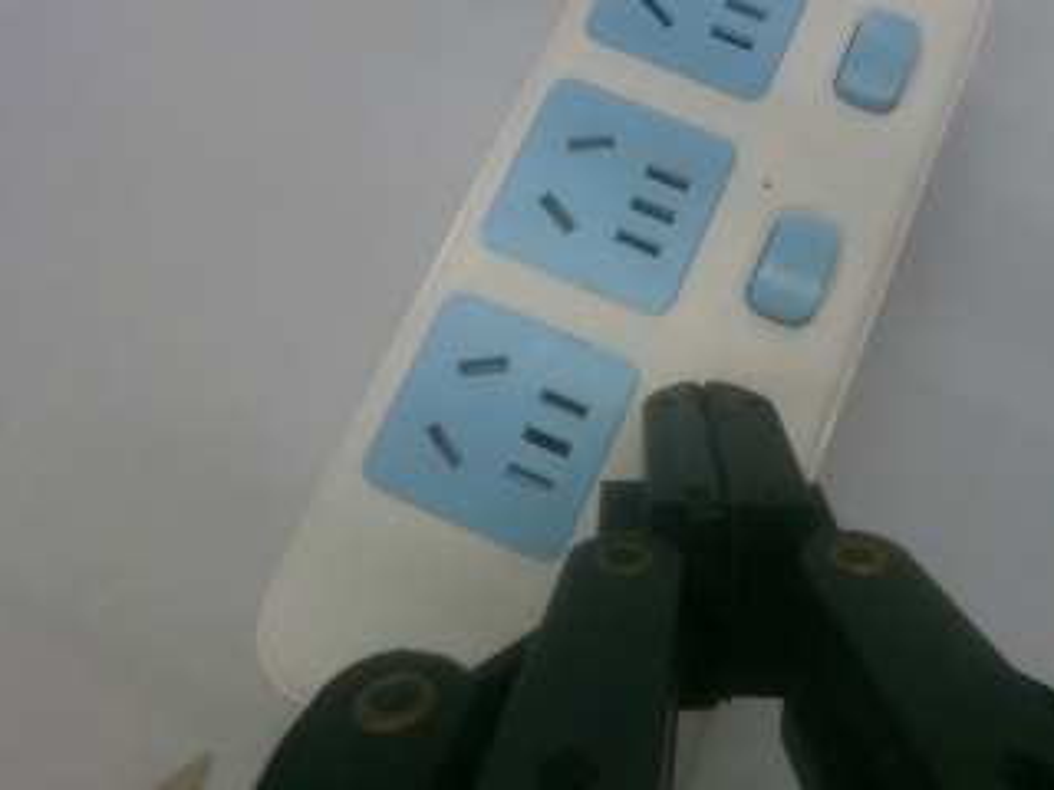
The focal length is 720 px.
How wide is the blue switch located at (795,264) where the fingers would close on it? around 0.4 inches
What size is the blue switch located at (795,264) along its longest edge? around 0.7 inches
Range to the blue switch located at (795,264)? around 4.4 inches
